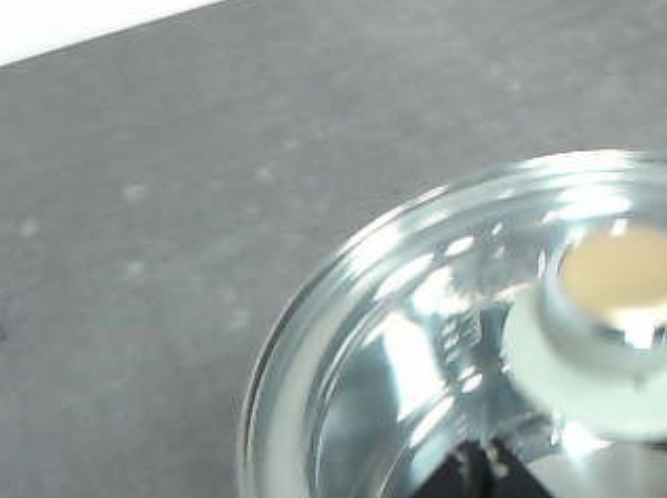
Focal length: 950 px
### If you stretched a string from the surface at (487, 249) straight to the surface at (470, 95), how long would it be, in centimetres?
31.7 centimetres

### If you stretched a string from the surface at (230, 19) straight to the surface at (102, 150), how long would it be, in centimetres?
16.7 centimetres

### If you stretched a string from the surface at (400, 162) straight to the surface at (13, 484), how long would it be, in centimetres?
28.7 centimetres

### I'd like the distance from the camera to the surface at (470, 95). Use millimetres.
653 millimetres

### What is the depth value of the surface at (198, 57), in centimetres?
74.2 centimetres

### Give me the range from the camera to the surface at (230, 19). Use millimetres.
774 millimetres

